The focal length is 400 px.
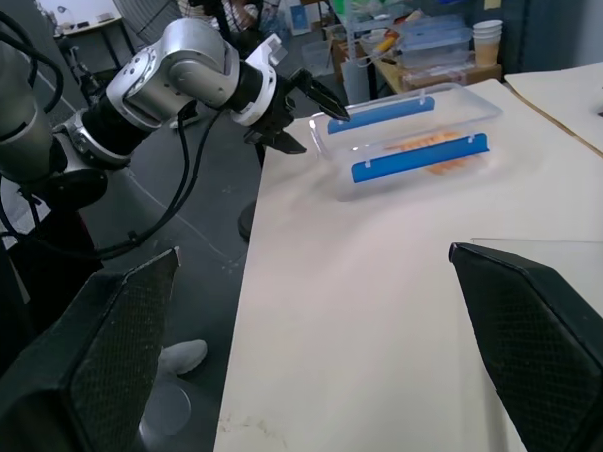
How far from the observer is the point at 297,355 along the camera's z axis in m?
0.29

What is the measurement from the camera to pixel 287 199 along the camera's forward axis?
472mm

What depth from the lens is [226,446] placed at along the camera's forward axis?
0.812 ft

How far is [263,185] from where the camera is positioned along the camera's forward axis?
505mm

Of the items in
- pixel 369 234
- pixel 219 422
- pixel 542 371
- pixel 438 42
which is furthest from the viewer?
pixel 438 42

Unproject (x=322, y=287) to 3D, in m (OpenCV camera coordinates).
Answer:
(0.018, 0.054, 0.346)

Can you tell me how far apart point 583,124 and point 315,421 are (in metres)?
0.47

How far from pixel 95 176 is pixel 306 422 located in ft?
1.08

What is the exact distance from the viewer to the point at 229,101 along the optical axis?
38.7 centimetres

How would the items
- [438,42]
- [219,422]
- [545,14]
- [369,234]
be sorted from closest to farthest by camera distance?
[219,422] < [369,234] < [545,14] < [438,42]

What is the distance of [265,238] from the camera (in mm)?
418

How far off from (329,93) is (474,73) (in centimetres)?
74.3

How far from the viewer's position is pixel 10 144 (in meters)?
0.33

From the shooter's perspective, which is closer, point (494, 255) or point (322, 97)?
point (494, 255)

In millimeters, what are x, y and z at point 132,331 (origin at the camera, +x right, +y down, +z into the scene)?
(-31, 20, 73)

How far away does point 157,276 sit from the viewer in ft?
0.28

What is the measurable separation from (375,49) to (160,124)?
1205 mm

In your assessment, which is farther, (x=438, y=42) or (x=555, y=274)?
(x=438, y=42)

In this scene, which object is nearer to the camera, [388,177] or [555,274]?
[555,274]

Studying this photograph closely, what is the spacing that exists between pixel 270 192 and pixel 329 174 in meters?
0.08

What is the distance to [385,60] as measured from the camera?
4.472ft

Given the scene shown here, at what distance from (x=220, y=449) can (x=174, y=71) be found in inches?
11.97

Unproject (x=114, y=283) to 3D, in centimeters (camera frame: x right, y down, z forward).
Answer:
(-3.4, 1.0, 7.1)
